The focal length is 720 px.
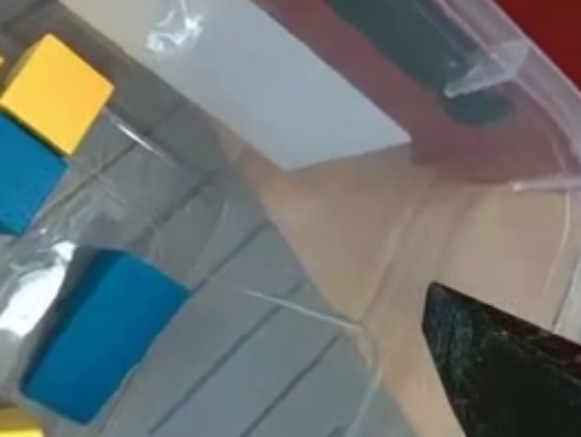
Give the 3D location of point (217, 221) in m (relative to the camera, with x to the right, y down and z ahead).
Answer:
(-0.033, 0.001, 0.315)

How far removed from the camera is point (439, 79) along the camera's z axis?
199 mm

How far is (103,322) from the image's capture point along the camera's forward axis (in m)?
0.27

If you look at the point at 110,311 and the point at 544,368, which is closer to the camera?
the point at 544,368

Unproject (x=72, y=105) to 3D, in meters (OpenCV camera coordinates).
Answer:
(-0.077, -0.040, 0.246)

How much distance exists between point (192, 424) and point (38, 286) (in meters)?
0.09

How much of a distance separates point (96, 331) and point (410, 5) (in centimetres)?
16.6

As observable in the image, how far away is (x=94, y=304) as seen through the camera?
0.27 meters

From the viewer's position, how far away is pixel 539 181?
217 millimetres

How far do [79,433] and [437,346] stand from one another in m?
0.21

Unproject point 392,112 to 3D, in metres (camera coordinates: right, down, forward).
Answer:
(0.029, -0.032, 0.223)

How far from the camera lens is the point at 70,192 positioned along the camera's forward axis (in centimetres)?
27.4

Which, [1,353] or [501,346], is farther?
[1,353]

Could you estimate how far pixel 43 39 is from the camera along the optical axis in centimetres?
24.0

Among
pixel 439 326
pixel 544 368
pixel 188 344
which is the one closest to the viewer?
pixel 544 368

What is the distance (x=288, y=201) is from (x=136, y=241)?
76mm

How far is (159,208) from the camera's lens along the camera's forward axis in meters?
0.30

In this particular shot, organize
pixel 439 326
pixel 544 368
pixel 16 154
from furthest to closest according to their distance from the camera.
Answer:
1. pixel 16 154
2. pixel 439 326
3. pixel 544 368

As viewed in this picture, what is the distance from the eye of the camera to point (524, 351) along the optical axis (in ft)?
0.30

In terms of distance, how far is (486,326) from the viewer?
98 millimetres

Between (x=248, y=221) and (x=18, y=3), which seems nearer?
(x=18, y=3)

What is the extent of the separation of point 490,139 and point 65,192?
0.15m
